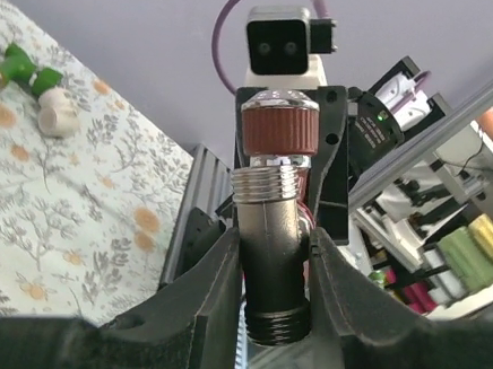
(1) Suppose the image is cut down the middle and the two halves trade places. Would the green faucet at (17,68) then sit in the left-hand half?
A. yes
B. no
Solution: B
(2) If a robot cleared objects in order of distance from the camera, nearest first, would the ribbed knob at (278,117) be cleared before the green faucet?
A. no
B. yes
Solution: B
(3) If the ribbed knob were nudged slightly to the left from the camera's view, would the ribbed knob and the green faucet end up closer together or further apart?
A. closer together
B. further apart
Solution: A
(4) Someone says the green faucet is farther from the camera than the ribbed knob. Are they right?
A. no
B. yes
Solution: B
